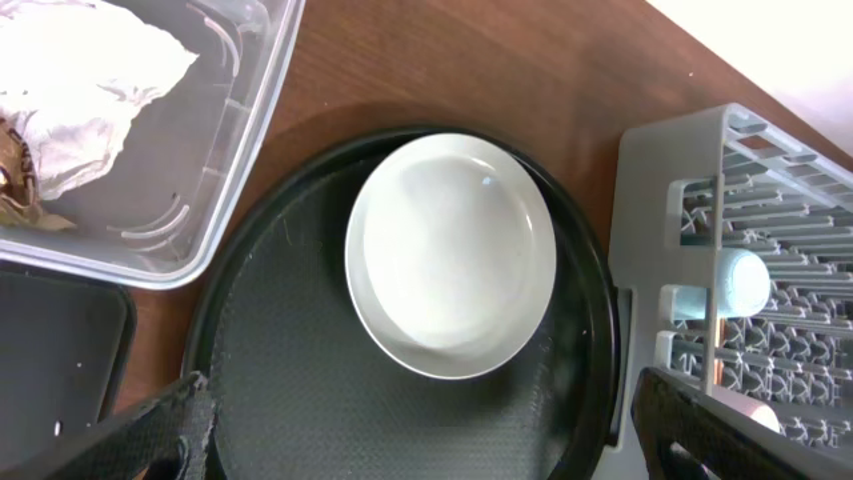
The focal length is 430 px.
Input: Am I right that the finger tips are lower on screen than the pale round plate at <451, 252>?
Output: Yes.
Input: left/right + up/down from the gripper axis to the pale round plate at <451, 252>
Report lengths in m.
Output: Right by 0.019 meters / down by 0.091 meters.
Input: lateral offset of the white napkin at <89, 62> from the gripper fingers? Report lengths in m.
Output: Left by 0.176 meters.
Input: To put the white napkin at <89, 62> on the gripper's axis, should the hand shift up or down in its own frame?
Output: Up.
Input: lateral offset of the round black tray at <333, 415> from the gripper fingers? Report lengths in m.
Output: Left by 0.066 meters.
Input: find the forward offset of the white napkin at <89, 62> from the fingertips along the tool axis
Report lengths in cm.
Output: 17.0 centimeters.
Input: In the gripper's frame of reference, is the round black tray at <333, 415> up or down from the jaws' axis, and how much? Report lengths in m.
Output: Down by 0.170 meters.
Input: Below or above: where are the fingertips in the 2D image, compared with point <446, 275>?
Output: Below.
